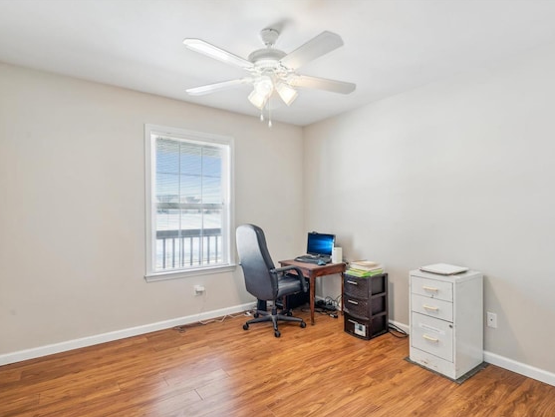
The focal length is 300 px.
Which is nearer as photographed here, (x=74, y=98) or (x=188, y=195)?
(x=74, y=98)

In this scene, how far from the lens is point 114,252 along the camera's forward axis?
3.06m

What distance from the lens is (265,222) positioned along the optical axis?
404cm

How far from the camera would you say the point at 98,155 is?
298cm

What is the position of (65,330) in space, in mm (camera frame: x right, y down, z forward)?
(-1900, 1098, 2838)

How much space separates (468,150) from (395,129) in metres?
0.81

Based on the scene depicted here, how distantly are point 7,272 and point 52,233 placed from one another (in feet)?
1.38

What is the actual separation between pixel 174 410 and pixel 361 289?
6.04 feet

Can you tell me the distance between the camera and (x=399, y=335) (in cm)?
297

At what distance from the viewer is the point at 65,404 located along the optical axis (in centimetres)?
208

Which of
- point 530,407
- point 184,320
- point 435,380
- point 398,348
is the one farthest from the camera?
point 184,320

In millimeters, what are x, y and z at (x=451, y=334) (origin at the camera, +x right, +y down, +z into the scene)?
(1307, 943, 2197)

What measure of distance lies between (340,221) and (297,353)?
5.67ft

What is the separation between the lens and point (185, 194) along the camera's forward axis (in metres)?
3.49

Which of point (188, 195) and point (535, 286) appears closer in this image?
point (535, 286)

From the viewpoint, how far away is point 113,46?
232 cm

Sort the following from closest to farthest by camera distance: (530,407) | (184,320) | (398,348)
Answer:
(530,407) → (398,348) → (184,320)

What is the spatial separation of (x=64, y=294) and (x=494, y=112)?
13.2ft

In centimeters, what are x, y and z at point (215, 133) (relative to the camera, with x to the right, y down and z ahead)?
(-72, -89, 364)

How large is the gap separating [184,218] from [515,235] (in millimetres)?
3156

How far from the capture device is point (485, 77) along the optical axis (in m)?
2.44

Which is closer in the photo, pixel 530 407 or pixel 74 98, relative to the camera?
pixel 530 407

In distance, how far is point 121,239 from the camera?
3.10 meters
